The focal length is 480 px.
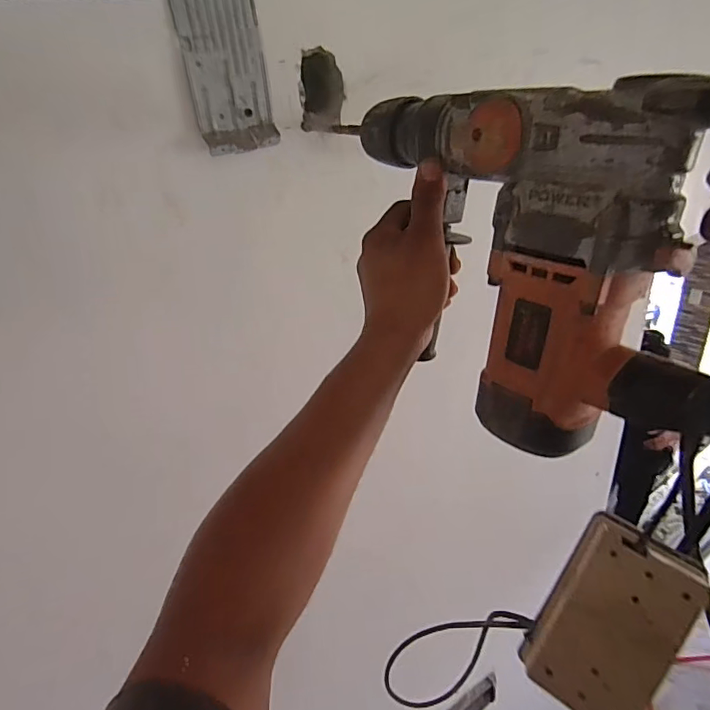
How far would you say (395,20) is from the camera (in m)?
0.50

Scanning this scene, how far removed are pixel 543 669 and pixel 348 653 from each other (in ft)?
6.04

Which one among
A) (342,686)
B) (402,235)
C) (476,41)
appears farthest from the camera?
(342,686)

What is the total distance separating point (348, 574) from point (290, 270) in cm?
171.4

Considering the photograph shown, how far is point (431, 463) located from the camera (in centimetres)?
194.0

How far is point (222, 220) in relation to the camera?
502 mm

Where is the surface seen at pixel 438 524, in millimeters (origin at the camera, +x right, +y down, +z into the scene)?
(321, 664, 1941)

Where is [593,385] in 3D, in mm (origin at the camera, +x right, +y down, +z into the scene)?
(152, 19, 321)

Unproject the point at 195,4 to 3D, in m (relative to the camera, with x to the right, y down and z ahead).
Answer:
(-0.142, -0.309, 0.412)

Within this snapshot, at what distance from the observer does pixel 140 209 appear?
0.45 metres

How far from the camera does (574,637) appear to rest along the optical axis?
307 mm

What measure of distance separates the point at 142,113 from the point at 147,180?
0.06m

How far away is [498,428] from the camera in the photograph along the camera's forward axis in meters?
0.36

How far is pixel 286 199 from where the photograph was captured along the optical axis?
0.54m

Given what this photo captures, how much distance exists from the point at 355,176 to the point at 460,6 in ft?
0.64

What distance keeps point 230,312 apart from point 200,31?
0.874ft

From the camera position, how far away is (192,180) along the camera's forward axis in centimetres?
47.0

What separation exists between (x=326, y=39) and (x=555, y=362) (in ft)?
1.34

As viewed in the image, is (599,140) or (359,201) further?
(359,201)

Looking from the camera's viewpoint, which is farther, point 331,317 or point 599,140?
point 331,317

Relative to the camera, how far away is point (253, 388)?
1.815 ft

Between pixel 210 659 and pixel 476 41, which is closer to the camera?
pixel 210 659

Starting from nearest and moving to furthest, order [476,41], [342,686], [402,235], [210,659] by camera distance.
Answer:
1. [210,659]
2. [402,235]
3. [476,41]
4. [342,686]
